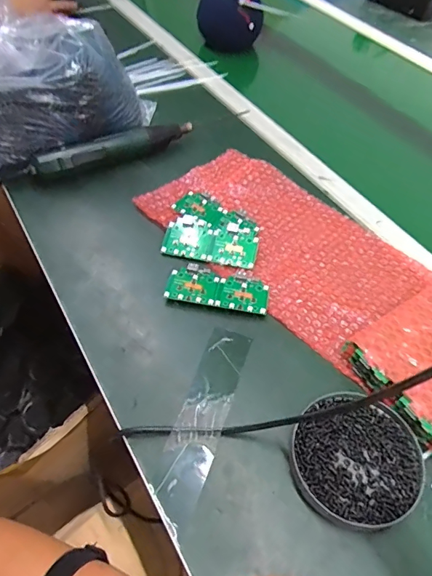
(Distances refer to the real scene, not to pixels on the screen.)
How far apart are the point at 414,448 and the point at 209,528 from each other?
0.194 m

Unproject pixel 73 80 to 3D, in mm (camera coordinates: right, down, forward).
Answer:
(-181, -263, 549)

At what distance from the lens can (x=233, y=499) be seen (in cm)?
37.1

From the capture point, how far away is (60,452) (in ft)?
1.791

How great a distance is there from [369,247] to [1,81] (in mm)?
541

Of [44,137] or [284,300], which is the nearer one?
[284,300]

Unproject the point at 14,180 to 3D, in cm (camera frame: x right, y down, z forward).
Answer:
(-29.6, -15.8, 63.5)

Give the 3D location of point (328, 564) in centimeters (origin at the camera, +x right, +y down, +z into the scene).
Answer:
(9.1, 22.3, 34.9)

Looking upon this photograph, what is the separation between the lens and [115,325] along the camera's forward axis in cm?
47.3

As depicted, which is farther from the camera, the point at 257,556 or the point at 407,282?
the point at 407,282

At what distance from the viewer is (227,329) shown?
476 millimetres

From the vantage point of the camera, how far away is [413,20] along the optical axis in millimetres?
1022

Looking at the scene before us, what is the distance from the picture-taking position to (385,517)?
35.4 cm

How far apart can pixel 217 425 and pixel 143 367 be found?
98 millimetres

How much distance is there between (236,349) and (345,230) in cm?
23.4

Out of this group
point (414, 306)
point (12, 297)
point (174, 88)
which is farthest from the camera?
point (12, 297)

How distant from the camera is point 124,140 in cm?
64.1

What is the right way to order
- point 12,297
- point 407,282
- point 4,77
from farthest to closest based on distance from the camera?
point 12,297
point 4,77
point 407,282

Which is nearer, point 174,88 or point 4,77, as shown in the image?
point 4,77

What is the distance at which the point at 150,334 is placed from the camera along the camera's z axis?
471mm

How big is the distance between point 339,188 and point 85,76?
14.77 inches

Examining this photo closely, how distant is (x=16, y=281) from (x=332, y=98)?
2.690 feet

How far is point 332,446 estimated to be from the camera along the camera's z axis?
0.390 meters
